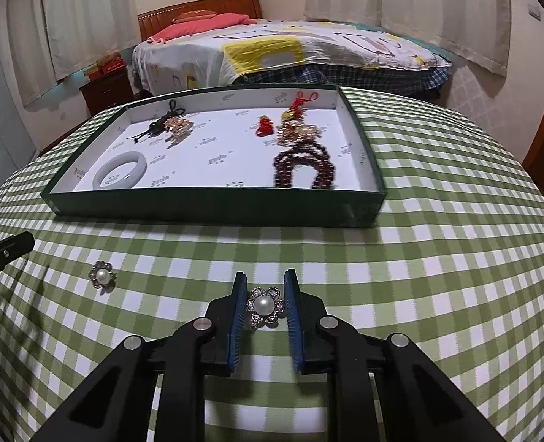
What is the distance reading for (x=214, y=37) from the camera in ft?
1.912

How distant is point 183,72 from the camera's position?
0.613 m

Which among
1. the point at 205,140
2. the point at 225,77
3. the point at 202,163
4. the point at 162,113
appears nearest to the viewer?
the point at 202,163

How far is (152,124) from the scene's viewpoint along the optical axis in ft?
0.858

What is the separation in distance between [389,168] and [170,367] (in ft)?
0.745

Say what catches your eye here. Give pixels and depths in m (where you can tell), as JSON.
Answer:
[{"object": "green tray", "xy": [209, 209], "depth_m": 0.154}, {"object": "small red charm", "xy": [263, 126], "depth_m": 0.238}, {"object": "white bangle", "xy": [119, 170]}, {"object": "checked desk", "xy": [433, 270], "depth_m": 0.131}]

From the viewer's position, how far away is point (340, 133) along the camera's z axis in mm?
240

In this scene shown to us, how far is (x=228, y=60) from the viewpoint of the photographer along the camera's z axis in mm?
412

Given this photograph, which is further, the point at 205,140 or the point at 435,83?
the point at 435,83

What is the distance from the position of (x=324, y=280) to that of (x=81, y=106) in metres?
2.688

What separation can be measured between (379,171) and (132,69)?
2518 mm

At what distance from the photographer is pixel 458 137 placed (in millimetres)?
256

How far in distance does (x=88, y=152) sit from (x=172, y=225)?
0.205 m

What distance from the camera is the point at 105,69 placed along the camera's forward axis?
4.350 ft

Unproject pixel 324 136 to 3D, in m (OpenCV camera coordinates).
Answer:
(0.057, -0.091, 0.236)

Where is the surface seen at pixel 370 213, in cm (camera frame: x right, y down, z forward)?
(6.4, -0.5, 14.3)

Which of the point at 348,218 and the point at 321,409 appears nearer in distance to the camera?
the point at 321,409

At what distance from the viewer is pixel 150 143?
255 mm
